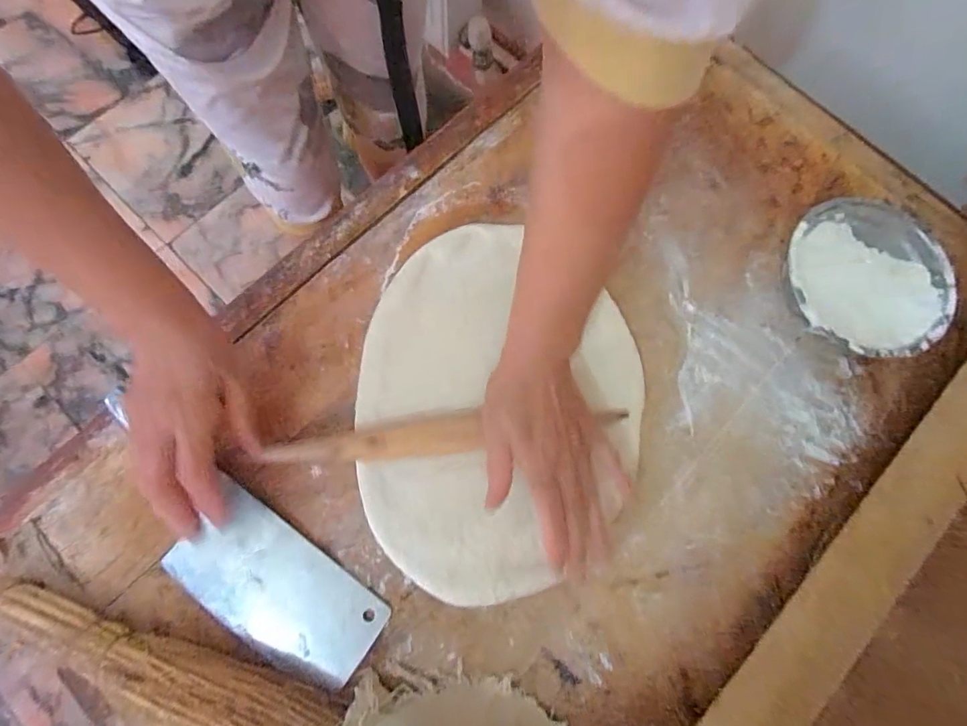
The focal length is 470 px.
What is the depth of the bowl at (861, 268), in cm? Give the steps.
Edges: (787, 274), (955, 274)
True span ≈ 15.7 cm
Span in the image = 955 − 787 = 168 px
Depth = focal length × true span / span in the image = 470 × 15.7 / 168 = 43.9 cm
